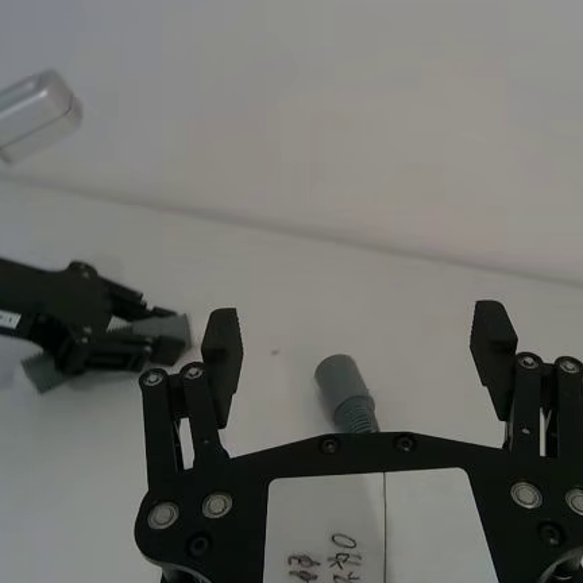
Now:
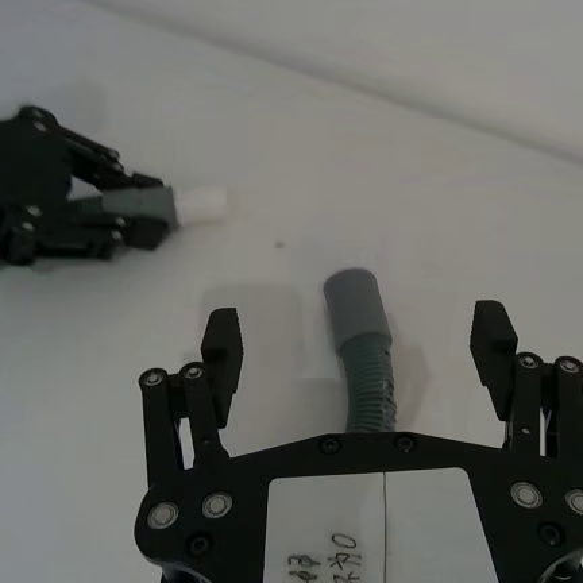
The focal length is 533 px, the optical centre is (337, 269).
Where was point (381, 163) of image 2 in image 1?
[344, 287]
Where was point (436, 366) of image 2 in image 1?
[412, 425]
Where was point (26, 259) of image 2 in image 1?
[78, 371]
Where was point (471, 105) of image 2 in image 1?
[407, 240]
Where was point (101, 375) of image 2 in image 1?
[141, 461]
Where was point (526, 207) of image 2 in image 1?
[462, 306]
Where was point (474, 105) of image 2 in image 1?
[409, 240]
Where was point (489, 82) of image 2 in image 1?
[416, 221]
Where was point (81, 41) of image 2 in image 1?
[96, 224]
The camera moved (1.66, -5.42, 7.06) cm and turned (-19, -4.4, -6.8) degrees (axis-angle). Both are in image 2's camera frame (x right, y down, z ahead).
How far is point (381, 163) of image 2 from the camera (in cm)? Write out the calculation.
Match in image 1: (344, 287)
Lens distortion: small
Without the rotation = (344, 287) rotated by (19, 4.4, 6.8) degrees = (395, 109)
Shift in y = 109 - 163 = -54 px
Pixels from centre = 109 - 269 = -160 px
Depth = (focal length * move down - pixels from centre * move ahead) / shift = (533 * (-5.42) - (-160) * 7.06) / (-54) = (-2888.86 - (-1129.6)) / (-54) = -1759.26 / (-54) = 32.6 cm
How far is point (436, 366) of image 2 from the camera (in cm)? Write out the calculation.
Match in image 1: (412, 425)
Lens distortion: small
Without the rotation = (412, 425) rotated by (19, 4.4, 6.8) degrees = (442, 255)
Shift in y = 255 - 366 = -111 px
Pixels from centre = 255 - 269 = -14 px
Depth = (focal length * move down - pixels from centre * move ahead) / shift = (533 * (-5.42) - (-14) * 7.06) / (-111) = (-2888.86 - (-98.84)) / (-111) = -2790.02 / (-111) = 25.1 cm
